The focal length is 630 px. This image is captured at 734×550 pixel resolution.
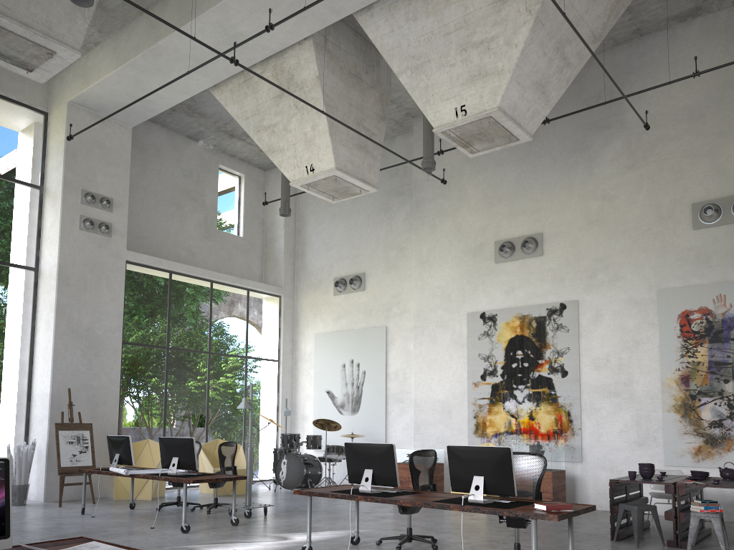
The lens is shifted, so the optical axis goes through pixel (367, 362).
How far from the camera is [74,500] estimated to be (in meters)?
12.1

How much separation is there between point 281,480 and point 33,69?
8886mm

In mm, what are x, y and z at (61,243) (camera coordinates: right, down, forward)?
(-5924, -2315, 12200)

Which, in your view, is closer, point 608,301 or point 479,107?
point 479,107

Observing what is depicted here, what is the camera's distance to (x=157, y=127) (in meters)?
15.0

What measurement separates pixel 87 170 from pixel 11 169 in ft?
69.7

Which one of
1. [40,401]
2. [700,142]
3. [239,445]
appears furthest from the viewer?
[239,445]

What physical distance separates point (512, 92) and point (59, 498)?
9.95m

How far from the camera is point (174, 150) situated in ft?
50.2

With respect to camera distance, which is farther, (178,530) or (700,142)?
(700,142)

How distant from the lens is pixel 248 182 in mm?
17135

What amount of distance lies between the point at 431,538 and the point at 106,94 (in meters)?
10.4

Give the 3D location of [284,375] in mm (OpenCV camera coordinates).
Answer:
(-2193, 348, 16681)

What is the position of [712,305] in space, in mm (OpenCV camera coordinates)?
(5694, -942, 10387)

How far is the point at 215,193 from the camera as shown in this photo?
53.2 feet

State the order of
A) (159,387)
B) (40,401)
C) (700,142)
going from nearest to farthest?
(700,142), (40,401), (159,387)

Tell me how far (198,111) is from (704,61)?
10.3m

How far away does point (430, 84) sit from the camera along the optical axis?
31.0 ft

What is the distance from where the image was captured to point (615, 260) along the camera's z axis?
1145 centimetres

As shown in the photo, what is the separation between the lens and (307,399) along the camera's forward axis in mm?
16554

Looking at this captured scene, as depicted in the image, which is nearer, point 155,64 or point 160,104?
point 155,64

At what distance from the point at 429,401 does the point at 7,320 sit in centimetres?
1851

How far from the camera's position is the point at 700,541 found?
323 inches
